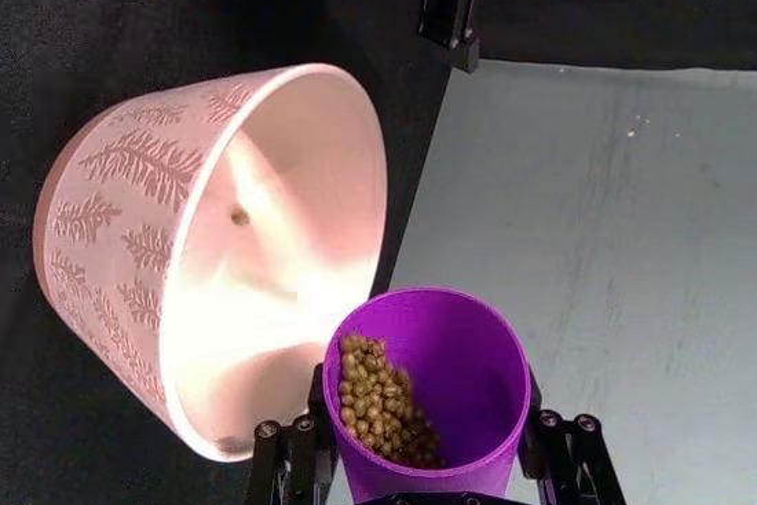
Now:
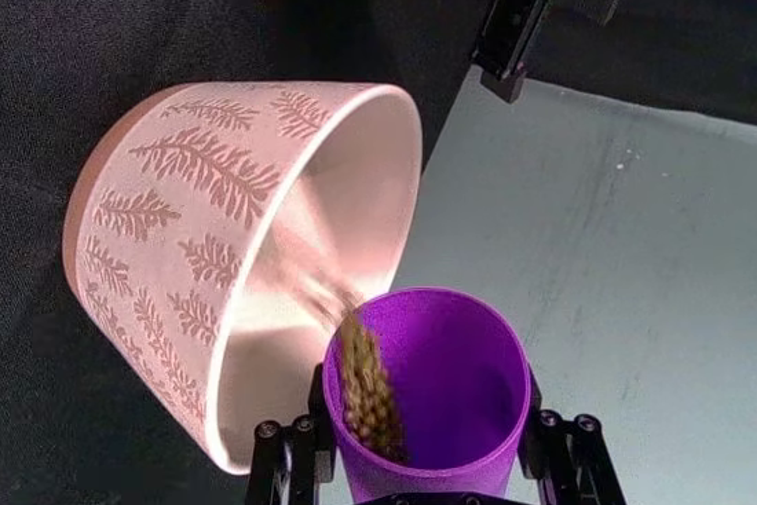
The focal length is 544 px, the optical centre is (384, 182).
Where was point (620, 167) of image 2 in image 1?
[631, 134]
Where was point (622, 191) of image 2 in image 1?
[637, 159]
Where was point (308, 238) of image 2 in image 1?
[289, 234]
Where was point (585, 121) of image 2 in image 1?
[589, 95]
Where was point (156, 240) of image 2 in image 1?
[103, 238]
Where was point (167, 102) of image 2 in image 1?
[113, 114]
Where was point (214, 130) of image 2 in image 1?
[149, 128]
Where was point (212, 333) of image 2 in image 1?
[156, 315]
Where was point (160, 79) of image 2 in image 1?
[109, 95]
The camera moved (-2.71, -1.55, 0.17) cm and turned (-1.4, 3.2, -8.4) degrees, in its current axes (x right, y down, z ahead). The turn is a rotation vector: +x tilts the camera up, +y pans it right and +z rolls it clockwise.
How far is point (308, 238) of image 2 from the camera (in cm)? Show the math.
In image 1: (289, 234)
Lens distortion: small
Corrected for the turn = (289, 234) rotated by (1.4, -3.2, 8.4) degrees = (252, 204)
Disparity in x = 252 - 308 = -56 px
Pixels from centre = 252 - 384 = -132 px
Depth = (focal length × move right - pixels from centre × move ahead) / disparity = (544 × (-2.71) - (-132) × 0.17) / (-56) = (-1474.24 - (-22.44)) / (-56) = -1451.8 / (-56) = 25.9 cm
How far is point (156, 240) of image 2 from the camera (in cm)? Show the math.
In image 1: (103, 238)
Lens distortion: small
Corrected for the turn = (103, 238) rotated by (1.4, -3.2, 8.4) degrees = (59, 181)
Disparity in x = 59 - 156 = -97 px
Pixels from centre = 59 - 384 = -325 px
Depth = (focal length × move right - pixels from centre × move ahead) / disparity = (544 × (-2.71) - (-325) × 0.17) / (-97) = (-1474.24 - (-55.25)) / (-97) = -1418.99 / (-97) = 14.6 cm
